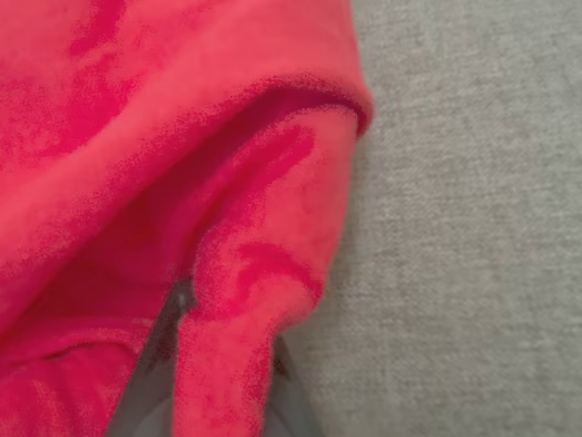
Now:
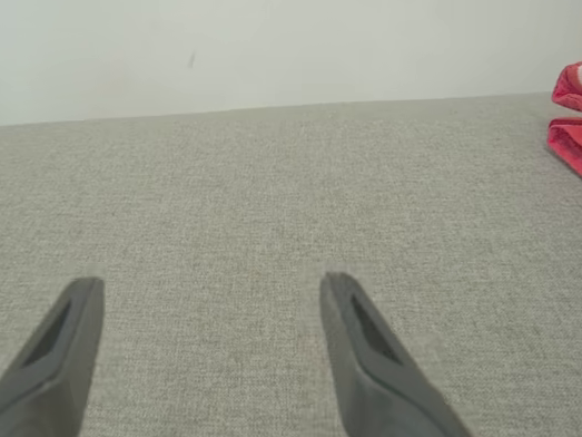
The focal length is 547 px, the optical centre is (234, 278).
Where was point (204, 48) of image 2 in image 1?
out of view
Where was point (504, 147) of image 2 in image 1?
out of view
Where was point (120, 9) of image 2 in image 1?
out of view
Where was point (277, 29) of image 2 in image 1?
out of view
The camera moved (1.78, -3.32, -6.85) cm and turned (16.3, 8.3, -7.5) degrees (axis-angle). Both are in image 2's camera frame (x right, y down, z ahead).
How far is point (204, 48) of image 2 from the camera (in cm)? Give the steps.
Match in image 1: out of view, so can't triangulate
Depth by eye: about 58.1 cm
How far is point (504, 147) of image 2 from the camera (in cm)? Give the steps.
Match in image 1: out of view, so can't triangulate
Depth by eye: about 32.6 cm
